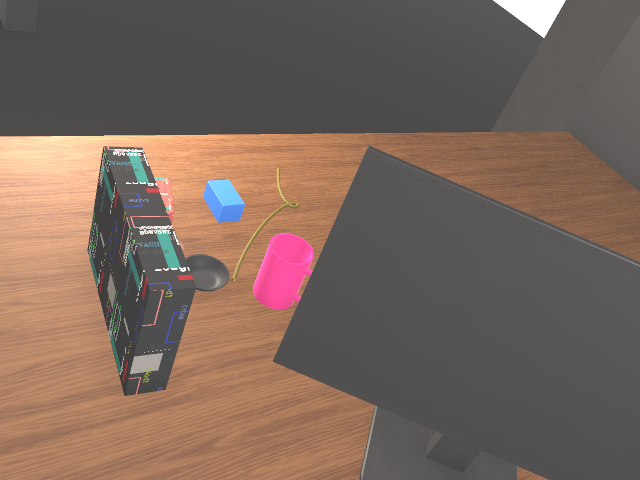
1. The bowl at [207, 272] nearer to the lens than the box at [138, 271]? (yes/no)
no
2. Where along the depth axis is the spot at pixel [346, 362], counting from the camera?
81.8 centimeters
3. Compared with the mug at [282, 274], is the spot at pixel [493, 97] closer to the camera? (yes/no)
no
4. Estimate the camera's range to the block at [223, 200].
113.1 centimeters
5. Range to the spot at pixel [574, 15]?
293.7 centimeters
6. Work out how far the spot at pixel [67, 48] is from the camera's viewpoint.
292.7 centimeters
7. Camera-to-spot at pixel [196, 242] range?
108.7 centimeters
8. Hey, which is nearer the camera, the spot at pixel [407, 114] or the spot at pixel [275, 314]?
the spot at pixel [275, 314]
